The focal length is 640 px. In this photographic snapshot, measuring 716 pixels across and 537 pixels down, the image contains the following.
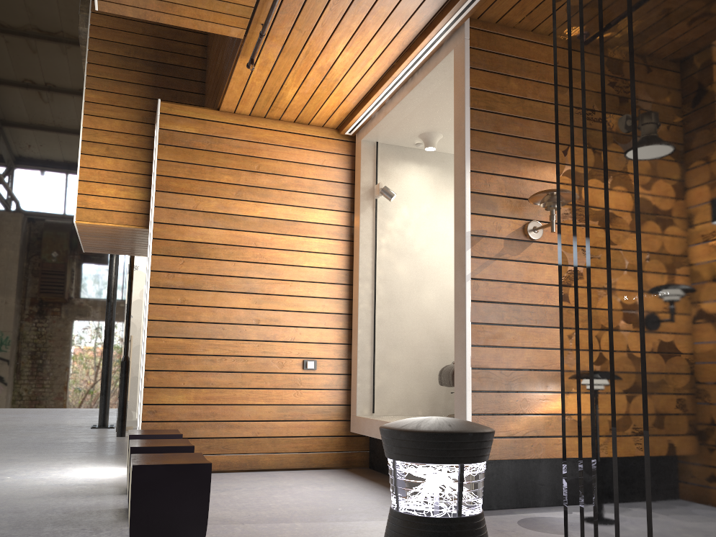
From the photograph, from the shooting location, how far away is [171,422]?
16.5 feet

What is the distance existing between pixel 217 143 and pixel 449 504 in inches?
184

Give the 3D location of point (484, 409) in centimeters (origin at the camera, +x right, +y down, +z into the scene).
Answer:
(74, 83, 373)

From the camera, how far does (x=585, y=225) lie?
130 centimetres

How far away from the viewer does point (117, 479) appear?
470 centimetres

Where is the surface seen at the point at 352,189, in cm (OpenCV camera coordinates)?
(-5, -72, 590)

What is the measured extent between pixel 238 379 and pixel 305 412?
0.65 metres

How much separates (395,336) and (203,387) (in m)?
1.70

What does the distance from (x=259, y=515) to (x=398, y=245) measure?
2888 mm

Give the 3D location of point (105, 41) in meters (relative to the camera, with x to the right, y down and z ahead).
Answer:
(-2.54, -2.28, 6.51)

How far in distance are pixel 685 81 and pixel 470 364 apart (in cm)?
265

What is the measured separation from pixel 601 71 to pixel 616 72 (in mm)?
30

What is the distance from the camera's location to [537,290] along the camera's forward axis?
13.1ft

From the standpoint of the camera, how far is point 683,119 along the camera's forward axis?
4.05 ft

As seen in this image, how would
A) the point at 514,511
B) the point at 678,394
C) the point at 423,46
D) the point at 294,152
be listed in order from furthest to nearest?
the point at 294,152, the point at 423,46, the point at 514,511, the point at 678,394

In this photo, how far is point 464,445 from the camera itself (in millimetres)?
1370

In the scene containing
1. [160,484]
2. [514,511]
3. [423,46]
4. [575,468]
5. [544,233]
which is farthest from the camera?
[423,46]

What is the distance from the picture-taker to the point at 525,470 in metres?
3.95

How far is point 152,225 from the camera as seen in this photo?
523 centimetres

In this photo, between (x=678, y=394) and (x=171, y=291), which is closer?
(x=678, y=394)

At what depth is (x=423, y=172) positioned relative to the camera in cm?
598

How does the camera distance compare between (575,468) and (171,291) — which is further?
(171,291)

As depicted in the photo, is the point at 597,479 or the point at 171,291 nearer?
the point at 597,479
